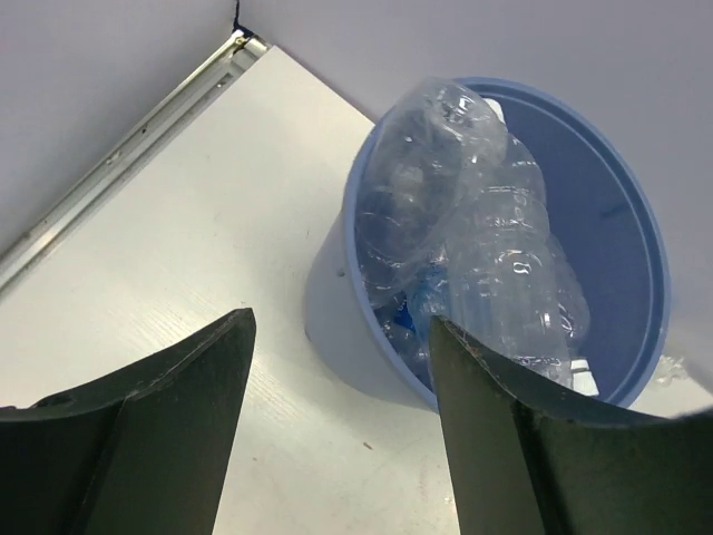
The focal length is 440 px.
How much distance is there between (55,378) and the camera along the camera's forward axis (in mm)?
419

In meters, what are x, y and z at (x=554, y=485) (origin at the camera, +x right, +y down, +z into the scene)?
(0.027, 0.029, 0.058)

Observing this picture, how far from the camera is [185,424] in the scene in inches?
3.64

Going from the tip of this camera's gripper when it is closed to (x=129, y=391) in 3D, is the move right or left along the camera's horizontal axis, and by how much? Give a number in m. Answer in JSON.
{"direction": "left", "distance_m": 0.036}

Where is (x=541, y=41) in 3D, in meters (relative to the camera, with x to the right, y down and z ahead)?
(0.169, -0.207, 0.390)

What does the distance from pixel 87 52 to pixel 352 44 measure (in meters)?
0.278

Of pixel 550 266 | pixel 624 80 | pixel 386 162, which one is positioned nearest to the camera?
pixel 386 162

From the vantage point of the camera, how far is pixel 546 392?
8.1cm

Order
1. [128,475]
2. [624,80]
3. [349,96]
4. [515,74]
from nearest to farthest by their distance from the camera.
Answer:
[128,475] → [624,80] → [515,74] → [349,96]

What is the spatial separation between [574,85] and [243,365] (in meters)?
0.412

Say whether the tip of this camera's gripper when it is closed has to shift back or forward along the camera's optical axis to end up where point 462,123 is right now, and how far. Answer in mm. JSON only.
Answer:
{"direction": "forward", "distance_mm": 124}

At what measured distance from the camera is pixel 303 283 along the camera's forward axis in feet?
1.684

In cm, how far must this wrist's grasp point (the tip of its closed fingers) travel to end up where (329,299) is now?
18.7

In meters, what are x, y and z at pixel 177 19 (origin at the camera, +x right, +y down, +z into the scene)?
(-0.193, -0.277, 0.474)

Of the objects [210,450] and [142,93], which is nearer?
[210,450]

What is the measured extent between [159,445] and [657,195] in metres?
0.523

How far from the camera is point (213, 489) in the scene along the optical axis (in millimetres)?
112

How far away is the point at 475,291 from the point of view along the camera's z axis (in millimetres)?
288

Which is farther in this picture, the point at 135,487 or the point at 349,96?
the point at 349,96

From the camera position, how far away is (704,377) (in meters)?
0.646

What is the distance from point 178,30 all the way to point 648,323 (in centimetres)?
54.2

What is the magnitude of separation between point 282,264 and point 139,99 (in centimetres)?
25.5

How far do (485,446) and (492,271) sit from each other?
0.723 feet

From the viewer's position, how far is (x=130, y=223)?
475 millimetres

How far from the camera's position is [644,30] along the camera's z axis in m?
0.340

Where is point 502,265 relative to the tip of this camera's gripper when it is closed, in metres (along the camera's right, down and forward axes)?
(0.106, -0.022, 0.146)

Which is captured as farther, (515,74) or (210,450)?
(515,74)
